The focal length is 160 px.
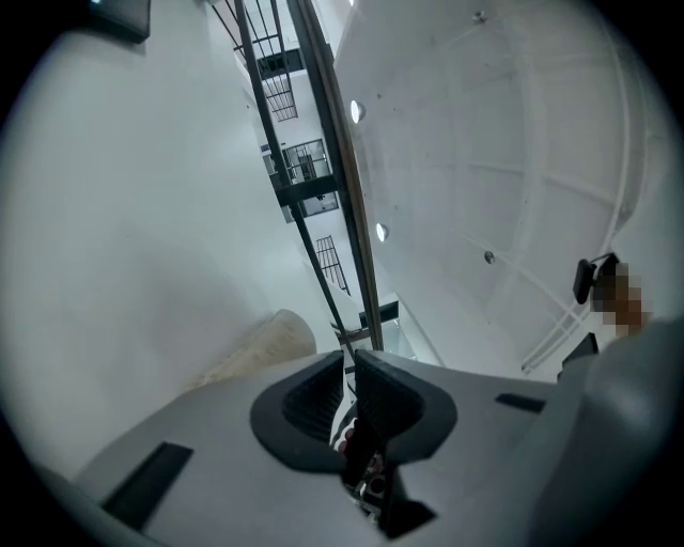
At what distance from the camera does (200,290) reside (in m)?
0.105

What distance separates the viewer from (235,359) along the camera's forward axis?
10.2cm

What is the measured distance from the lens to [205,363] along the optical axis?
0.084m

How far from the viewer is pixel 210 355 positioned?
0.091 m

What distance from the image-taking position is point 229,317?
12.9 centimetres

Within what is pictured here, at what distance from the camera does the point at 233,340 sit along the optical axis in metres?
0.123
